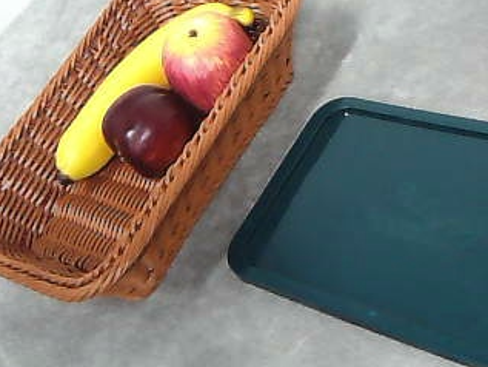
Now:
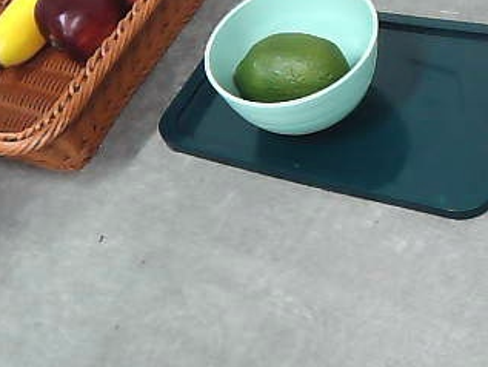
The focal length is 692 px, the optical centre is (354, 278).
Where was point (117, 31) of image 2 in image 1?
[183, 156]
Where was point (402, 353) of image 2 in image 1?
out of view
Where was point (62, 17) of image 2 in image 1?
[130, 133]
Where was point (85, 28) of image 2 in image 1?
[153, 144]
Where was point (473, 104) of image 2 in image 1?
out of view
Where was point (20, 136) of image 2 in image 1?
[79, 282]
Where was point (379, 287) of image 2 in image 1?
out of view
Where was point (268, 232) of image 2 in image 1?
out of view
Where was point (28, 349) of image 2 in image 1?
out of view
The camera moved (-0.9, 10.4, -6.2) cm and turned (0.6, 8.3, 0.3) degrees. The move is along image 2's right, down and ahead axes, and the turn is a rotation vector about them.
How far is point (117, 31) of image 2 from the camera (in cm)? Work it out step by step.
Match in image 1: (183, 156)
Lens distortion: small
Without the rotation = (183, 156) rotated by (-0.6, -8.3, -0.3) degrees = (72, 159)
Parallax in y = 159 - 31 = 128 px
Pixels from centre = 159 - 278 = -119 px
Depth = (focal length · move down - pixels from centre · move ahead) / parallax = (692 · 10.4 - (-119) · (-6.2)) / 128 = (7196.8 - 737.8) / 128 = 6459 / 128 = 50.5 cm
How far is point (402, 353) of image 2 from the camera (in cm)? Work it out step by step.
Match in image 1: out of view, so can't triangulate
Depth by eye ≈ 39.6 cm
